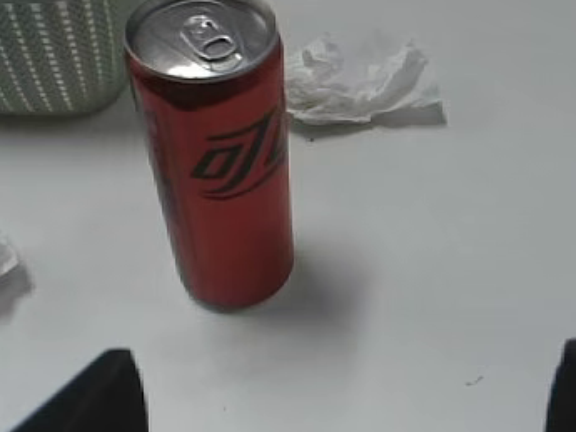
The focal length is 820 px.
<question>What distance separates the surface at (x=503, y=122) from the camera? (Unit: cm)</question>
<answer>46.1</answer>
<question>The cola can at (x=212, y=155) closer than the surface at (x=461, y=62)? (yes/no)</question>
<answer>Yes.</answer>
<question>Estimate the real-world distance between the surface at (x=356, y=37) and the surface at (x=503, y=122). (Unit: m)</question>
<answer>0.113</answer>
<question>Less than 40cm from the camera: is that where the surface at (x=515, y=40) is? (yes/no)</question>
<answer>No.</answer>
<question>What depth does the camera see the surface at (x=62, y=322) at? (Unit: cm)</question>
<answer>38.9</answer>
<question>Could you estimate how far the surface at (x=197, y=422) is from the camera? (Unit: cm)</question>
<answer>35.2</answer>
